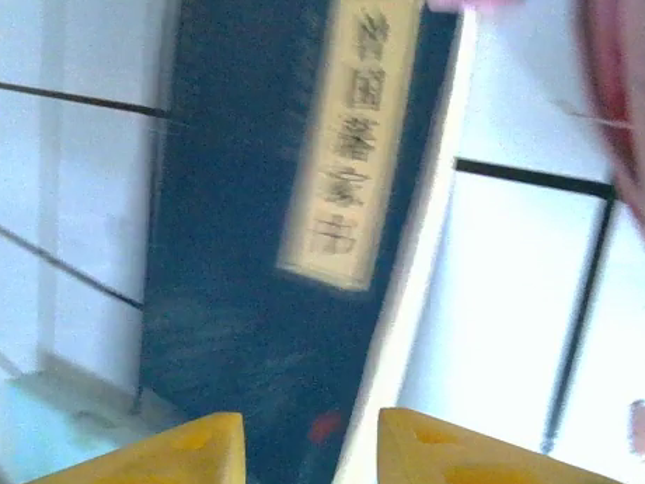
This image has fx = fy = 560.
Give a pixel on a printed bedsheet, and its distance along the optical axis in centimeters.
No printed bedsheet in this image
